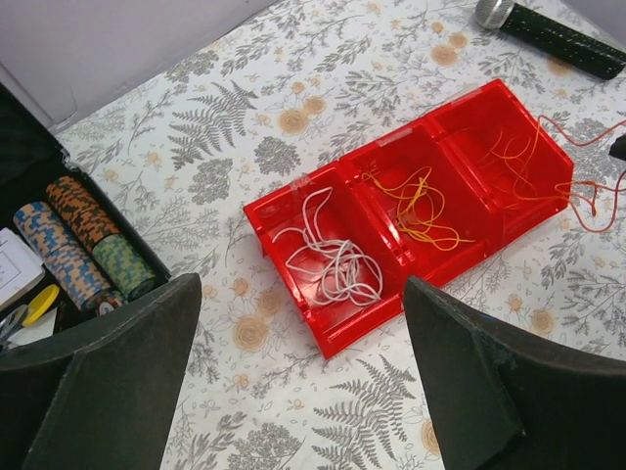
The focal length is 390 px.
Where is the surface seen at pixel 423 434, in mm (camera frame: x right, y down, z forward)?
(129, 215, 418)

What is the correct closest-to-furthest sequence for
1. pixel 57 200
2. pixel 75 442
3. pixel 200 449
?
pixel 75 442
pixel 200 449
pixel 57 200

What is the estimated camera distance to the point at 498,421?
3.08 inches

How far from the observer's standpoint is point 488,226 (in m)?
0.431

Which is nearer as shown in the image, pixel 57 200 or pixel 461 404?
pixel 461 404

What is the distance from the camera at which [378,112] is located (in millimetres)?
544

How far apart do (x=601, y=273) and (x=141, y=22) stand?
0.670 metres

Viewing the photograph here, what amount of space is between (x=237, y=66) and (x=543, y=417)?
0.583 meters

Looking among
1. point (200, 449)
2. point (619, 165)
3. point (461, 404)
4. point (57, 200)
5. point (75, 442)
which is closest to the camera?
point (75, 442)

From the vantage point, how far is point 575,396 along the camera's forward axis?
0.184 ft

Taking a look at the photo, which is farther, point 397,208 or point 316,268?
point 397,208

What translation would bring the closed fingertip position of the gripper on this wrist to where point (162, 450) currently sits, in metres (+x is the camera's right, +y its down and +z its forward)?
(-0.042, 0.046, -0.035)

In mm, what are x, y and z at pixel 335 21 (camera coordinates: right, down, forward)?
(48, -338, 592)

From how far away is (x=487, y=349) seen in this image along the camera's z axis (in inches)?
3.28

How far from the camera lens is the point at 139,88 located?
53.6 cm

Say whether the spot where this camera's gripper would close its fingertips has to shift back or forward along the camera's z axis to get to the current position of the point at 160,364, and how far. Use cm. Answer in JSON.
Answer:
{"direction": "back", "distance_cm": 3.8}

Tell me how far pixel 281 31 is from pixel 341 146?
0.215 meters

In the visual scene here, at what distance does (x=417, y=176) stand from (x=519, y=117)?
14.0 cm

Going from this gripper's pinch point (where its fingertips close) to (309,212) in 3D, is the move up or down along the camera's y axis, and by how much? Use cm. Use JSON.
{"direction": "up", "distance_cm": 5.0}

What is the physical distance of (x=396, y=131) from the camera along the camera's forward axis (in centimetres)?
44.4

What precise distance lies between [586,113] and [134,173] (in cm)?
65.2

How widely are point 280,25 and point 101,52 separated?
25.9cm

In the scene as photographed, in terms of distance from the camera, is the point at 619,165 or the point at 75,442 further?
the point at 619,165

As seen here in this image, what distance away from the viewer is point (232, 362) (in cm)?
43.0

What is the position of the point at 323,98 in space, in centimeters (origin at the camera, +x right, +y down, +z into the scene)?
(2.6, -19.9, 54.6)

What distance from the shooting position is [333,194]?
0.460 metres

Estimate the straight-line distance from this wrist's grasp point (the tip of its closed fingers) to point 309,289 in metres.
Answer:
0.308
